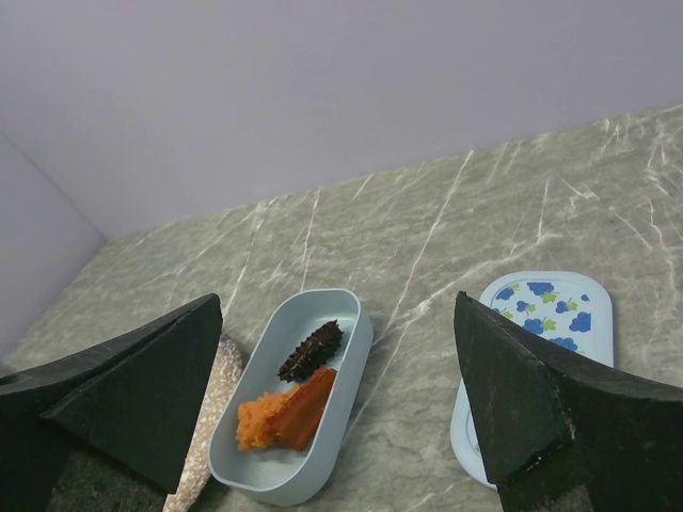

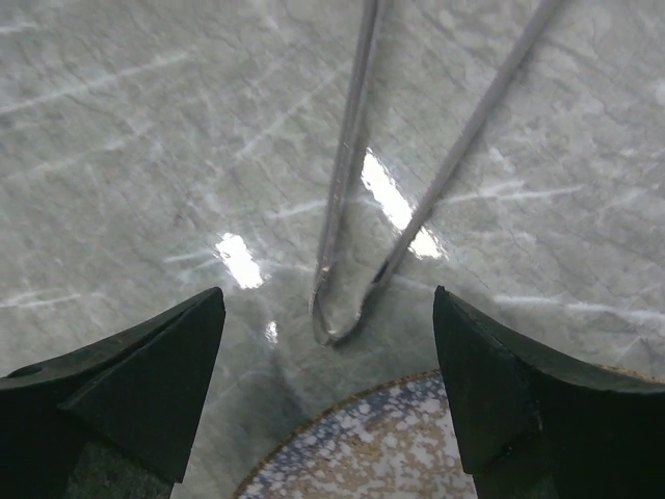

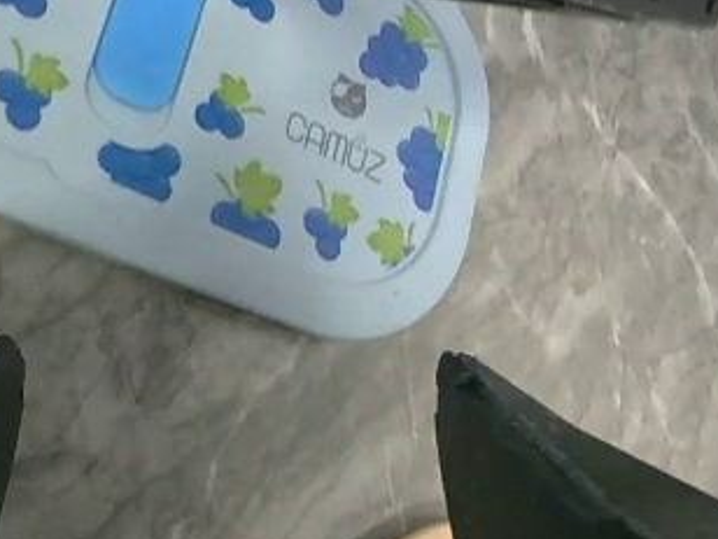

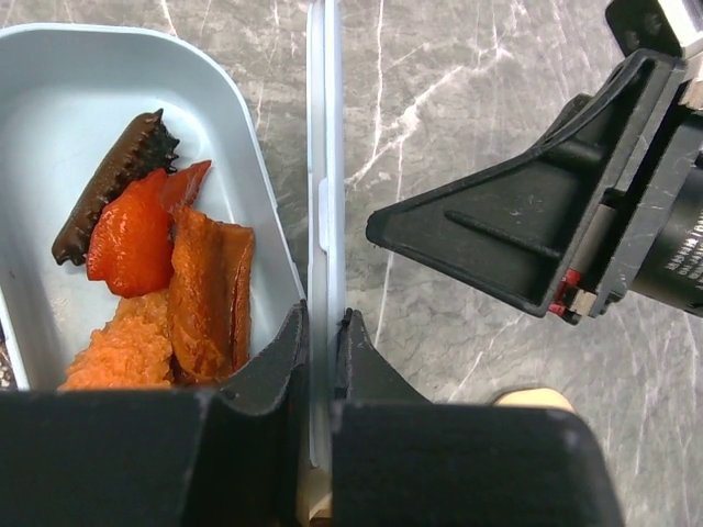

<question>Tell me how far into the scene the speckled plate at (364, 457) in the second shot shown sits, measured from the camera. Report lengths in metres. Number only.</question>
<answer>0.158</answer>
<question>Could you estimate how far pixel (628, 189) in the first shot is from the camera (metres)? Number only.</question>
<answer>0.410</answer>
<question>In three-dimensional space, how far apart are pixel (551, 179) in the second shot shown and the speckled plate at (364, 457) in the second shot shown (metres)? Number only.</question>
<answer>0.135</answer>
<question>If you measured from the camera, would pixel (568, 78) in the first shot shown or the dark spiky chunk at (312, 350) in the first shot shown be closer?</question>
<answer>dark spiky chunk at (312, 350) in the first shot shown</answer>
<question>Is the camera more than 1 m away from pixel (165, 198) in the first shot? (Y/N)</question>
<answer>N</answer>
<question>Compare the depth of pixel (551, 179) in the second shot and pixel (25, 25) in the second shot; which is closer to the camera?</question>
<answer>pixel (551, 179) in the second shot</answer>
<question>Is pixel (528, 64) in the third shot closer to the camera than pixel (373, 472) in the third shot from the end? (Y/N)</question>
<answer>N</answer>
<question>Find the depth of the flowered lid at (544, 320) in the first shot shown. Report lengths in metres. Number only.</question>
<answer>0.334</answer>
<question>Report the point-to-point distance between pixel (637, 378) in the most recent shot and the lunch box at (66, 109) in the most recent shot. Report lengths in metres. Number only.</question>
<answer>0.460</answer>
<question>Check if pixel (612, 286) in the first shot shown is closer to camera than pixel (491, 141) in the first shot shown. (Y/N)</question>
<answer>Y</answer>
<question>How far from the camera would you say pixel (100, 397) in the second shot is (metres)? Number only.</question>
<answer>0.074</answer>
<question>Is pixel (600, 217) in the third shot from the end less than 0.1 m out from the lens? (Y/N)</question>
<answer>N</answer>
